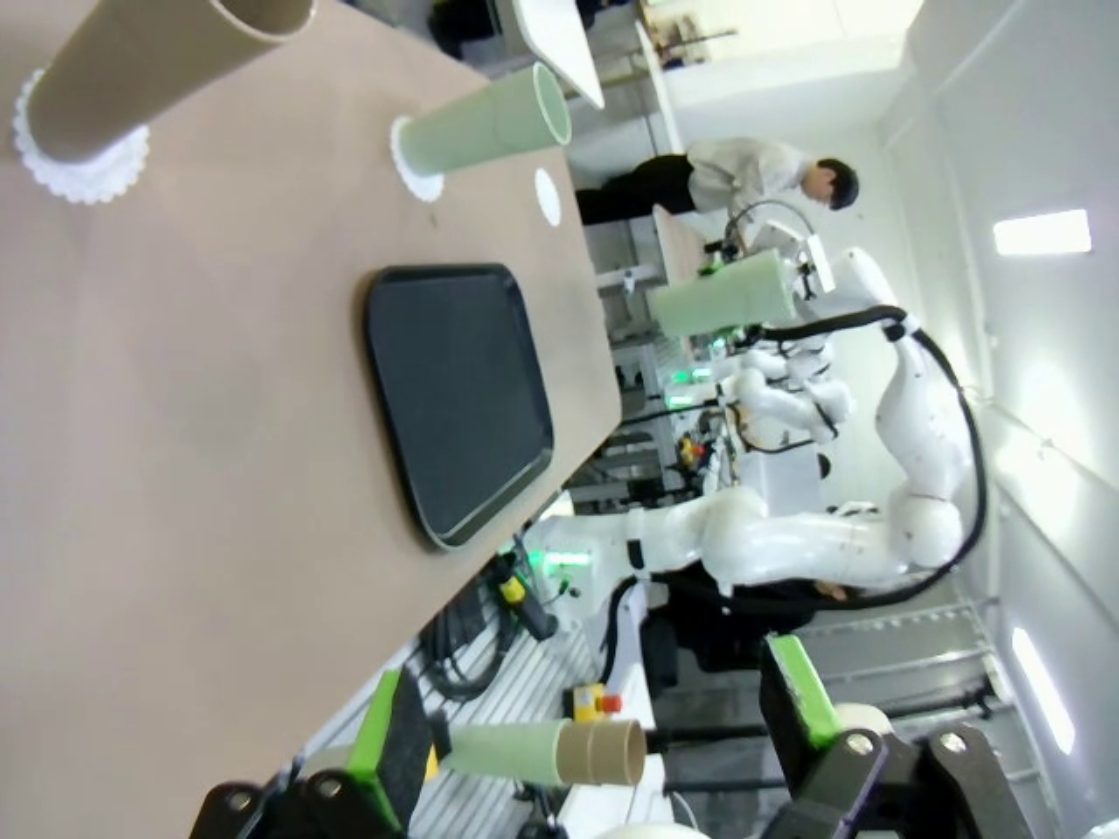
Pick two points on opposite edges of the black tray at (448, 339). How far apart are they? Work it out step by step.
Real size ≈ 26.1 cm
Edges: (431, 267), (491, 516)
Size in the image = √((491 - 431)² + (516 - 267)²) = 256 px
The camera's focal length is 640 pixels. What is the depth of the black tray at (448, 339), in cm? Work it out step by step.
Distance from the camera = focal length · real size / size in the image = 640 · 26.1 / 256 = 65.2 cm
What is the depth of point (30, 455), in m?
0.23
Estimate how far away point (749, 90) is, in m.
3.40
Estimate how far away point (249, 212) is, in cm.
39.4
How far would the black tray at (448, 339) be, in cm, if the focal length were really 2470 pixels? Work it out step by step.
Distance from the camera = focal length · real size / size in the image = 2470 · 26.1 / 256 = 251.8 cm
